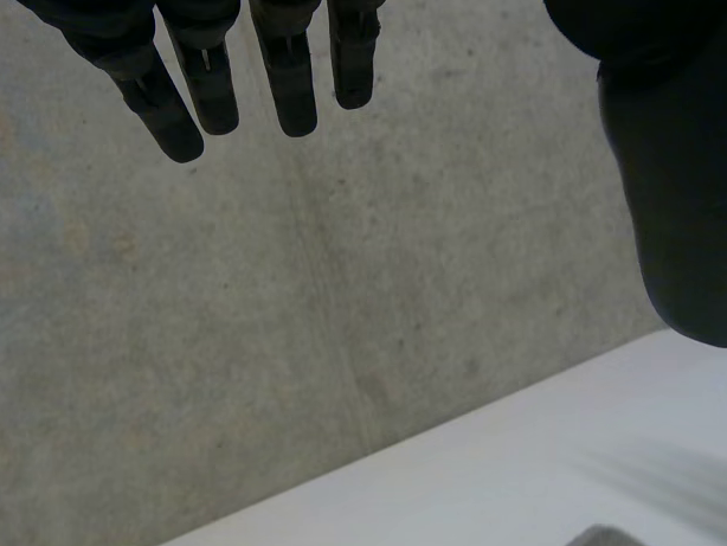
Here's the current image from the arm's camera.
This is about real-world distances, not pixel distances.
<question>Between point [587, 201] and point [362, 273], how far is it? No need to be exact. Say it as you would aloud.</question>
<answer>Forty-seven centimetres</answer>
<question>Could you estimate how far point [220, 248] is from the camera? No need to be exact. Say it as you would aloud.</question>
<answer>Sixty-seven centimetres</answer>
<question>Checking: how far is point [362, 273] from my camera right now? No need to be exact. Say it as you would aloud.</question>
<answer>Seventy-four centimetres</answer>
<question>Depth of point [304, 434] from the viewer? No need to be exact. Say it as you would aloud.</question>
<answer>Seventy centimetres</answer>
